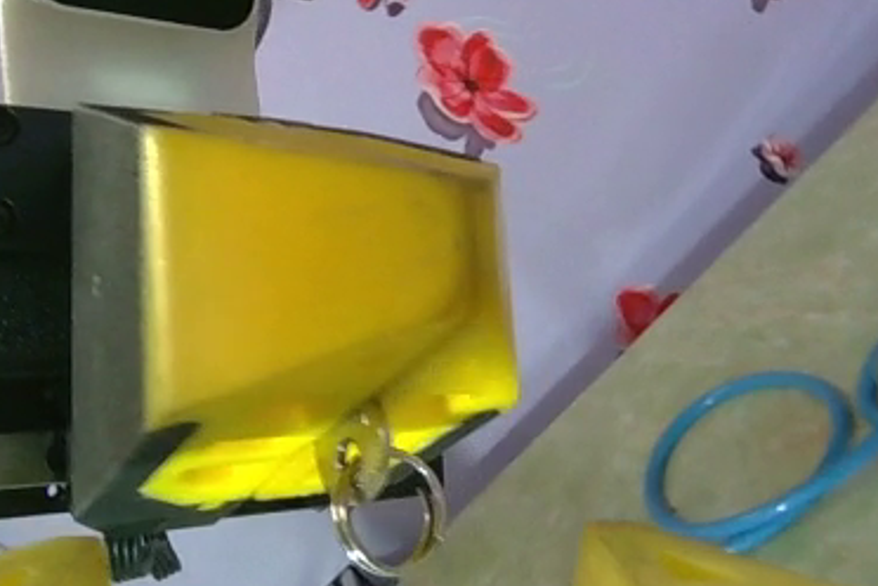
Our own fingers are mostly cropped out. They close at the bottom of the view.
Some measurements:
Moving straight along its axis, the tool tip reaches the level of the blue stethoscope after 273mm.
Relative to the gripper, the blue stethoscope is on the right.
